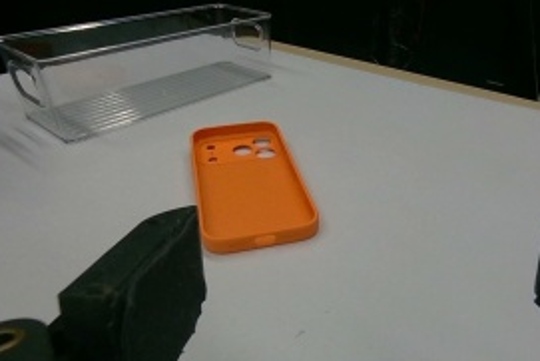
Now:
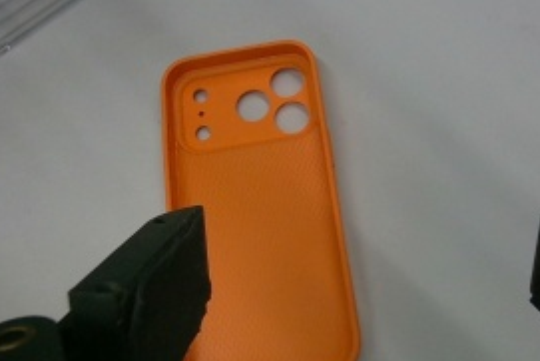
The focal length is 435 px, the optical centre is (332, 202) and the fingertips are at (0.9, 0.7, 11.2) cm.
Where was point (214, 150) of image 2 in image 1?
[219, 164]
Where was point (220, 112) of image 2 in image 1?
[222, 152]
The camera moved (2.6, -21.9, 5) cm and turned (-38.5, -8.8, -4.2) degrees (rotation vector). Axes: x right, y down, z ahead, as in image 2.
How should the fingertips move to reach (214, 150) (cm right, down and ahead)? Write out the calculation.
Same point in image 1: (219, 164)
Lens distortion: small
Without the rotation = (219, 164) rotated by (38.5, 8.8, 4.2) degrees = (280, -213)
Disparity in y = -213 - 150 = -363 px
Pixels from centre = -213 - 202 = -415 px
Depth = (focal length * move down - pixels from centre * move ahead) / disparity = (435 * (-21.9) - (-415) * 5) / (-363) = (-9526.5 - (-2075)) / (-363) = -7451.5 / (-363) = 20.5 cm
Right of the camera = (x - centre x) * depth / focal length = (214 - 332) * 20.5 / 435 = -5.6 cm
Down from the camera = (y - centre y) * depth / focal length = (150 - 202) * 20.5 / 435 = -2.5 cm
From the fingertips = (right, down, depth) - fingertips = (-5.6, -2.5, 20.5) - (0.9, 0.7, 11.2) = (-6.5, -3.2, 9.3) cm
Between the fingers? no
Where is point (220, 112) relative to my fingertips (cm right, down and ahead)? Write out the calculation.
Same point in image 1: (222, 152)
Lens distortion: small
Without the rotation = (222, 152) rotated by (38.5, 8.8, 4.2) degrees = (283, -235)
Disparity in y = -235 - 112 = -347 px
Pixels from centre = -235 - 202 = -437 px
Depth = (focal length * move down - pixels from centre * move ahead) / disparity = (435 * (-21.9) - (-437) * 5) / (-347) = (-9526.5 - (-2185)) / (-347) = -7341.5 / (-347) = 21.2 cm
Right of the camera = (x - centre x) * depth / focal length = (220 - 332) * 21.2 / 435 = -5.5 cm
Down from the camera = (y - centre y) * depth / focal length = (112 - 202) * 21.2 / 435 = -4.4 cm
From the fingertips = (right, down, depth) - fingertips = (-5.5, -4.4, 21.2) - (0.9, 0.7, 11.2) = (-6.4, -5.1, 10.0) cm
Between the fingers? no
